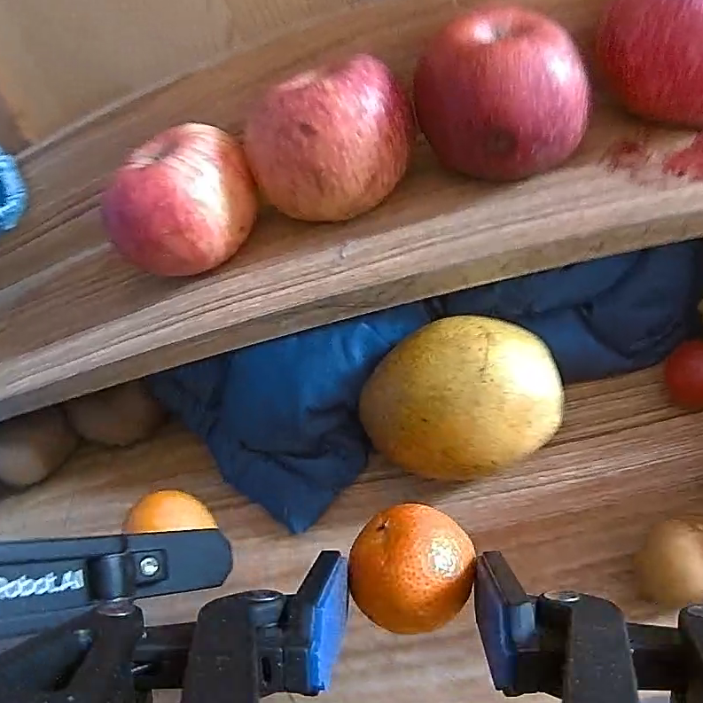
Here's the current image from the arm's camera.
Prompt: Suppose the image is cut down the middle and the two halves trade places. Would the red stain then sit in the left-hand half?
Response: yes

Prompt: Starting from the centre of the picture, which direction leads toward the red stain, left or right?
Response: right

